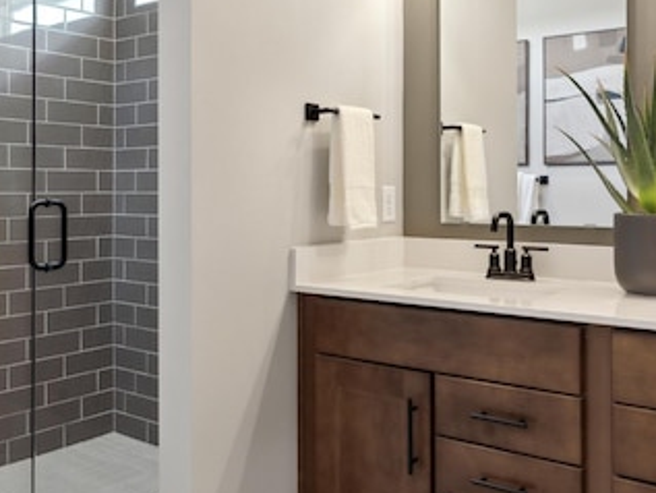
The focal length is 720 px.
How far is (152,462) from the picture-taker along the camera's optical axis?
127 inches

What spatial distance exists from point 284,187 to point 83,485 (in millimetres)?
1596

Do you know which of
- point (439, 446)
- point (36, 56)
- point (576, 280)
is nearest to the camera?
point (439, 446)

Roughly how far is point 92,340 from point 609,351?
8.00 feet

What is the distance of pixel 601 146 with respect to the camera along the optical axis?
6.95 feet

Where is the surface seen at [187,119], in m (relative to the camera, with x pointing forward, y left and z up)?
(1.79, 0.35, 0.32)

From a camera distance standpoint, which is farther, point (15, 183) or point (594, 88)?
point (15, 183)

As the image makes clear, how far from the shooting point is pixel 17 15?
295cm

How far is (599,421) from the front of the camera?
1588 millimetres

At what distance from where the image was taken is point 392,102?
2.48 metres

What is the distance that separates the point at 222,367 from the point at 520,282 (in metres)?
0.93

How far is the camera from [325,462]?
6.85 feet

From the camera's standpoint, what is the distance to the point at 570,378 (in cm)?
161

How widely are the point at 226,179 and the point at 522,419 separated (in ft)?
3.08

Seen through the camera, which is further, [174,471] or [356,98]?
[356,98]

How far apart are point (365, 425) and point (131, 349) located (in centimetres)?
170

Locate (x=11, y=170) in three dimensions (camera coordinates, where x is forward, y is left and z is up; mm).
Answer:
(3009, 1298, 318)

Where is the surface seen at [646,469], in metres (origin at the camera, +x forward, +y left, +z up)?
(1.52, -0.67, -0.46)

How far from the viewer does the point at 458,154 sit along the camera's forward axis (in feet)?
7.94

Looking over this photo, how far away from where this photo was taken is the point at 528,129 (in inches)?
89.0

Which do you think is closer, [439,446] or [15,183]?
[439,446]

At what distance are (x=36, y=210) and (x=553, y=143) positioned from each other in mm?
2107

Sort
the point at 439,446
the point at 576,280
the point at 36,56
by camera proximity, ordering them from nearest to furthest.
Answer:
the point at 439,446
the point at 576,280
the point at 36,56
